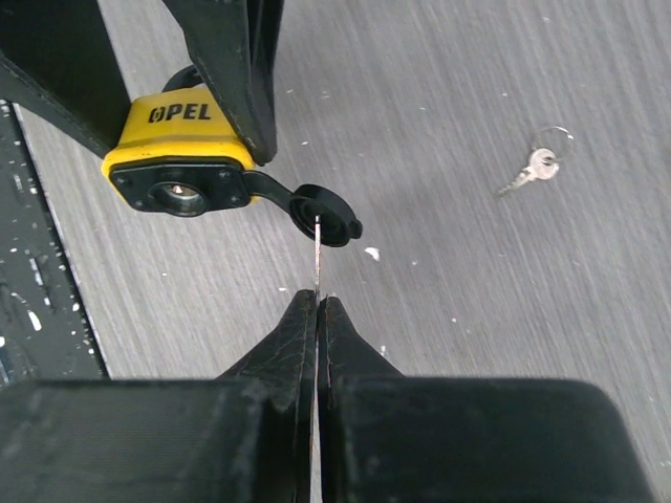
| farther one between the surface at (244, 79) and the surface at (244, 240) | the surface at (244, 240) |
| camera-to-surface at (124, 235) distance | 0.29 m |
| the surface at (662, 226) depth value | 0.29 m |
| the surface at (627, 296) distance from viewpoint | 0.29 m |
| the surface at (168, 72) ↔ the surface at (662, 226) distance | 0.33 m |
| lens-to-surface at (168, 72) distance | 0.29 m |
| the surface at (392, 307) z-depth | 0.29 m |
